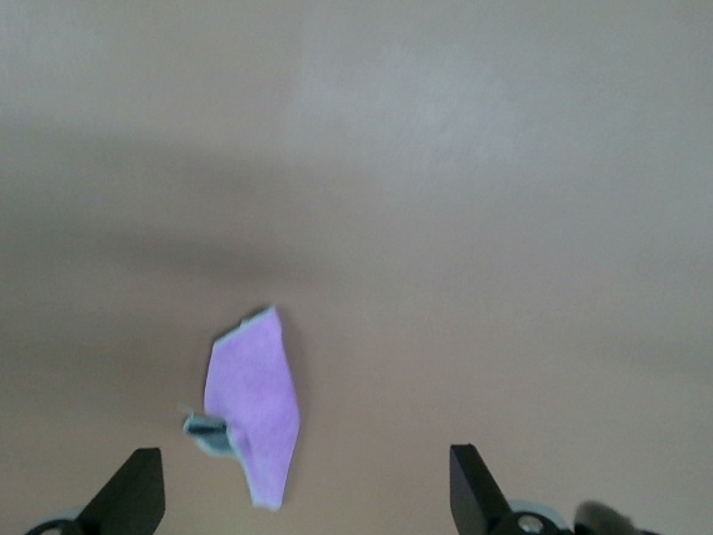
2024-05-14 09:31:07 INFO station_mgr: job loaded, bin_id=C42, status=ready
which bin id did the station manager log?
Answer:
The logged bin id is C42.
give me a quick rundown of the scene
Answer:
A crumpled or folded purple cloth with blue-grey edging lies on a plain, slightly shiny beige-grey surface, left of centre. Two black gripper fingers poke in from the bottom of the frame, and nothing is held between them.
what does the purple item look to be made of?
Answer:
soft fabric, maybe microfiber
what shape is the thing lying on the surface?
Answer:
It's an irregular, elongated shape with angular edges and a small flap sticking out at the lower left.
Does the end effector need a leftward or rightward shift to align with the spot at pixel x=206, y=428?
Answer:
left
